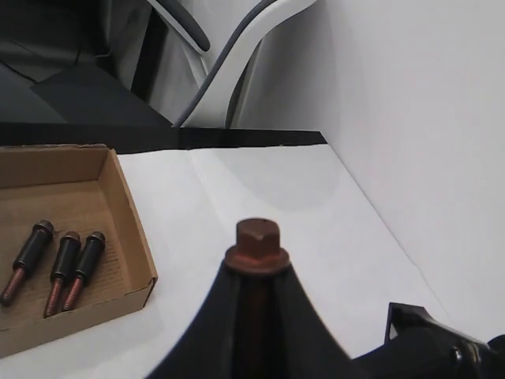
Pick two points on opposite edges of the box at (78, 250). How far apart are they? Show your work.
Actual size ≈ 16.9 cm
Endpoints: (78, 146), (78, 331)
Size in the image = 331 - 146 = 185 px
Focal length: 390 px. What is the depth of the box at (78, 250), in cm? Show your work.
Depth = focal length × actual size / size in the image = 390 × 16.9 / 185 = 35.6 cm
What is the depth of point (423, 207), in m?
0.543
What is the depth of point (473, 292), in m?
0.496
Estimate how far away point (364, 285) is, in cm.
45.0
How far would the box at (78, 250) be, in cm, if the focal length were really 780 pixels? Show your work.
Depth = focal length × actual size / size in the image = 780 × 16.9 / 185 = 71.3 cm
